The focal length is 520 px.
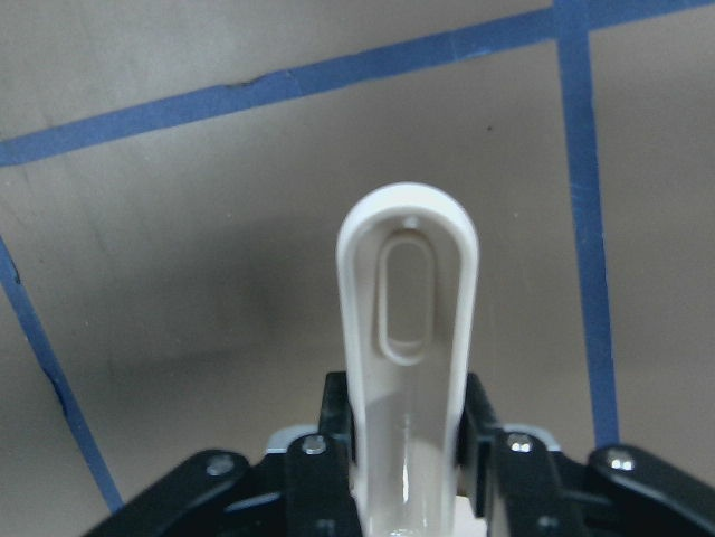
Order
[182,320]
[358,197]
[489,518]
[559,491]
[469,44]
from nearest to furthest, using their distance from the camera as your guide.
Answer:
[559,491] < [489,518] < [469,44] < [358,197] < [182,320]

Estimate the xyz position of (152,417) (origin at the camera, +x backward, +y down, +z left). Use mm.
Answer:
(-244, 70, 100)

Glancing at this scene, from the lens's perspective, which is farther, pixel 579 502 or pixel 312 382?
pixel 312 382

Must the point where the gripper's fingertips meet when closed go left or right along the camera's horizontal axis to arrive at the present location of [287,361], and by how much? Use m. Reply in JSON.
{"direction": "left", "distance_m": 0.045}

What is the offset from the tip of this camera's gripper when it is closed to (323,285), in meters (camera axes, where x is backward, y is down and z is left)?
(-0.051, -0.031, 0.029)

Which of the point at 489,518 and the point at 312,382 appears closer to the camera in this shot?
the point at 489,518

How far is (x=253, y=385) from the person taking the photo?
231mm

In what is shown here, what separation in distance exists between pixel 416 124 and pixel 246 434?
15.7cm

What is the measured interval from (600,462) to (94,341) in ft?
0.700

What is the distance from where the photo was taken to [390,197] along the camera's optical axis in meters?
0.112

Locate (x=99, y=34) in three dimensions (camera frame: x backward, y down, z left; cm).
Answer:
(-18.7, -8.4, 9.6)

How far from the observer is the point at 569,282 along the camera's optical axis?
0.197 metres

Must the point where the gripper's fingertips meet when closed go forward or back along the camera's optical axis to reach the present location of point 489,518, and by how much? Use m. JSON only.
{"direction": "back", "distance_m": 0.049}

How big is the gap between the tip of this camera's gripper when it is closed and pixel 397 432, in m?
0.017

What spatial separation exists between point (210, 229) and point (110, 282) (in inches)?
2.11

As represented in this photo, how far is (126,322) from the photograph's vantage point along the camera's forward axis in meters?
0.228

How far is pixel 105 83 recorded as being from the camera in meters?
0.193

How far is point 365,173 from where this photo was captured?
0.631ft

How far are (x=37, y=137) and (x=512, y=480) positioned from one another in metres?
0.210

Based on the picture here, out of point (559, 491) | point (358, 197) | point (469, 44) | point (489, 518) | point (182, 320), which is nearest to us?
point (559, 491)

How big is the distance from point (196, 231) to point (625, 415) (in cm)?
18.9

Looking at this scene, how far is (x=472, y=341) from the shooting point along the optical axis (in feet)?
0.689

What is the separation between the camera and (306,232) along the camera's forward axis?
203 mm

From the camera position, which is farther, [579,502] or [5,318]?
[5,318]

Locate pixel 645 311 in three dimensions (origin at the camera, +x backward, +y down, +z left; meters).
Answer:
(-0.197, 0.016, -0.105)

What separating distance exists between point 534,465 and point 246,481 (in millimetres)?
56

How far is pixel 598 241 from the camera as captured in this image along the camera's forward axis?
19.0cm
